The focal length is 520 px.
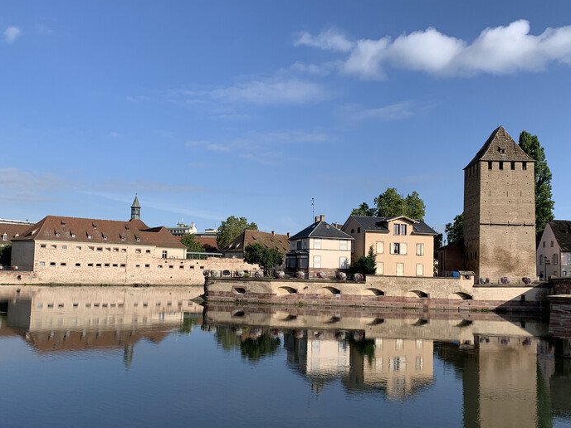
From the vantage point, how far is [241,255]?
76.1m

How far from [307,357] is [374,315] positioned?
19772 mm

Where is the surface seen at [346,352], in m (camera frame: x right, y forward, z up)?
(2.83, 23.97, -6.48)

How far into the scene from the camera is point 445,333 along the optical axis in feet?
106

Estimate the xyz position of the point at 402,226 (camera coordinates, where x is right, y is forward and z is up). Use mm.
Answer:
(11406, 50700, -1206)

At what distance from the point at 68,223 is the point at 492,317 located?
167 ft

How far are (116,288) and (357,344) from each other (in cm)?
4132

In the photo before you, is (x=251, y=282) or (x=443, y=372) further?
(x=251, y=282)

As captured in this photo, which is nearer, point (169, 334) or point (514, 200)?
point (169, 334)

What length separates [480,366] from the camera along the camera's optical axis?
71.6 feet

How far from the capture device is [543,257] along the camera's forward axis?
193 ft

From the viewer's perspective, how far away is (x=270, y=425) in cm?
1283

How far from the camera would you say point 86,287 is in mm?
59711

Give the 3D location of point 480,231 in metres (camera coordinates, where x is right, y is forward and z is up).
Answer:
(18.87, 50.84, -1.69)

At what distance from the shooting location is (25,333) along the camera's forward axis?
981 inches

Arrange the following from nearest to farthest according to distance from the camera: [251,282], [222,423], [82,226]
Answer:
[222,423], [251,282], [82,226]

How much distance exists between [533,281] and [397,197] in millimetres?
19220

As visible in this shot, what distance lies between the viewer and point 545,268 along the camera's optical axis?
5747 cm

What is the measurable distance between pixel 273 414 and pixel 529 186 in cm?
4519

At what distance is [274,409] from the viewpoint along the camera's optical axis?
565 inches

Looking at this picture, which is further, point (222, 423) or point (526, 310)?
point (526, 310)

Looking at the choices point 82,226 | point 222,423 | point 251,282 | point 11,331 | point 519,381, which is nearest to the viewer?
point 222,423

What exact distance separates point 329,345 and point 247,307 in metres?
18.8
